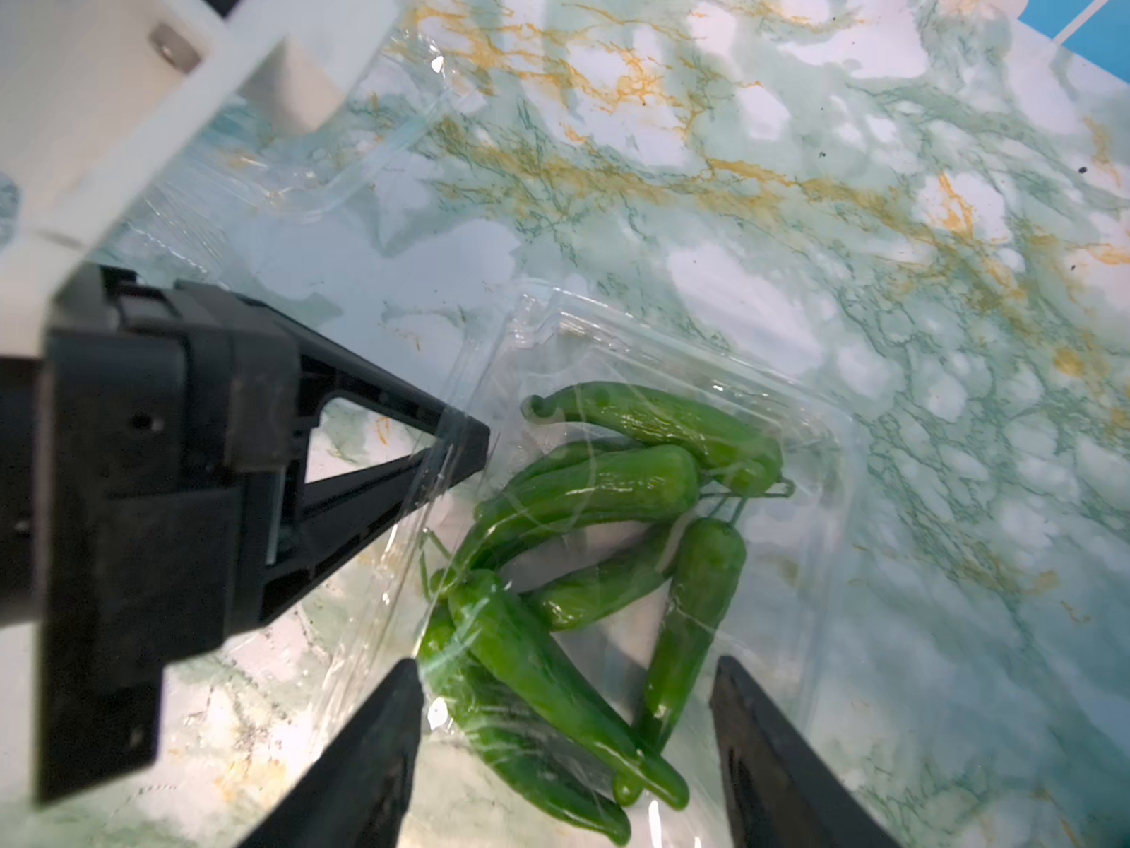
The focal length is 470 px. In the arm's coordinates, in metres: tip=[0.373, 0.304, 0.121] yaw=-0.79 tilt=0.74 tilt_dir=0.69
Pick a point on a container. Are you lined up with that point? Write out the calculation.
Container: pixel (567, 340)
Where the gripper would land if lowered straight down: (535, 629)
Offset right in the image ≈ 0.014 m
Offset up in the image ≈ 0.115 m
Image right, in the arm's axes = (cos(yaw), sin(yaw)) = (cos(-0.79), sin(-0.79)) = (0.704, -0.710)
Image up, in the arm's axes = (-sin(yaw), cos(yaw)) = (0.710, 0.704)
Move = offset right * image right + offset up * image up = 0.014 * (0.704, -0.710) + 0.115 * (0.710, 0.704) = (0.092, 0.071) m
New position = tip + move = (0.373, 0.304) + (0.092, 0.071) = (0.465, 0.375) m
Length of the move = sqrt(0.092^2 + 0.071^2) = 0.116 m
Lined up (within 0.02 m)? 0.116 >= 0.02, so no
